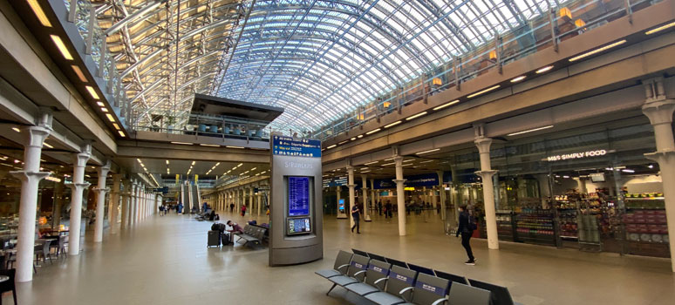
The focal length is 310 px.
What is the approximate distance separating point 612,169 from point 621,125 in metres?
1.55

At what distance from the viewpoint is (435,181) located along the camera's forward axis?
98.4ft

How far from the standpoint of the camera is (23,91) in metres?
6.80

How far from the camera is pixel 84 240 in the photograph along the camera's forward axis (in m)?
17.0

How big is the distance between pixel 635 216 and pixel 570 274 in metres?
4.40

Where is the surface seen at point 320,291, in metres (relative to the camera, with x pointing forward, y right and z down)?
(6.54, -0.36, 2.96)

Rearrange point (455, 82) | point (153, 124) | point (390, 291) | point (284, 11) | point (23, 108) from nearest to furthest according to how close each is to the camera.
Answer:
point (390, 291), point (23, 108), point (455, 82), point (153, 124), point (284, 11)

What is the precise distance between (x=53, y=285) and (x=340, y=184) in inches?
715

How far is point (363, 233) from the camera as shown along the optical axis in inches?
690

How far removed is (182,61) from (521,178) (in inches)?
1114

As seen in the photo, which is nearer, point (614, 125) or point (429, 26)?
point (614, 125)

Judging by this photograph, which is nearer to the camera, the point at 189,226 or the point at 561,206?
the point at 561,206

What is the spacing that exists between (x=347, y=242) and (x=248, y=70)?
111 ft

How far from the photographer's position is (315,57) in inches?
1459

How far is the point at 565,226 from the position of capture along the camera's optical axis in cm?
1185

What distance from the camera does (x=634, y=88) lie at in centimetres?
822

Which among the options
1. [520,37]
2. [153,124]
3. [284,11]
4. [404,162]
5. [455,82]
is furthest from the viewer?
[284,11]

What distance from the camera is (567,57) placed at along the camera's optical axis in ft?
26.1

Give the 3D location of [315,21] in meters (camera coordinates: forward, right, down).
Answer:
(30.14, -2.18, -12.86)

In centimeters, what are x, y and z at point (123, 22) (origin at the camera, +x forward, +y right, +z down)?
(1227, -854, -520)

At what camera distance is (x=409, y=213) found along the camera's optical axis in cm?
4022

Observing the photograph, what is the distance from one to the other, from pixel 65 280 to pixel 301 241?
621 centimetres

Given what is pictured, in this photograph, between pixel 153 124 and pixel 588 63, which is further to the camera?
pixel 153 124
